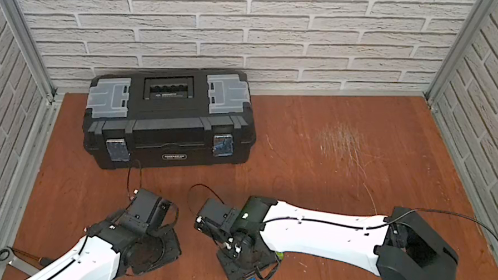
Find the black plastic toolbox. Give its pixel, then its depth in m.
(152, 119), 0.934 m
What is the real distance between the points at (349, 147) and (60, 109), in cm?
83.7
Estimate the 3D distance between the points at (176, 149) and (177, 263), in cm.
26.3
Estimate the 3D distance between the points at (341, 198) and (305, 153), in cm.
15.4
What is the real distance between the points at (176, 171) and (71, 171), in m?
0.270
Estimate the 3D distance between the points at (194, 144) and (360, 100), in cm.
56.5
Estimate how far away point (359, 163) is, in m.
1.074
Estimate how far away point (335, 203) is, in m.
1.004
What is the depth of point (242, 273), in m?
0.757
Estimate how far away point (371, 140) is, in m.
1.125
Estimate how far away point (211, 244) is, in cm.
70.6
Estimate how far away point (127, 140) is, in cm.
94.4
